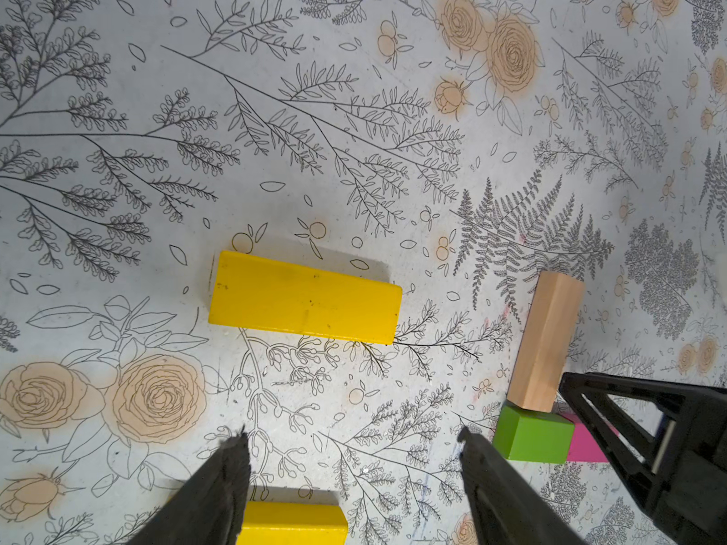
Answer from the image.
The camera depth at the yellow block at (293, 526) is 15 cm.
Measured from the camera, the spot at pixel (661, 93) is 26 cm away.
Between the spot at pixel (543, 394) and the spot at pixel (683, 63), the one closer to the camera is the spot at pixel (543, 394).
Measured point to point, the yellow block at (293, 526) and the spot at pixel (661, 93) are 39 cm apart.
The range from the camera to the spot at pixel (669, 187) is 28 cm.
Of the pair the spot at pixel (571, 438) and the spot at pixel (400, 429), the one farther out is the spot at pixel (571, 438).
The picture puts the spot at pixel (336, 383) at a depth of 17 cm.
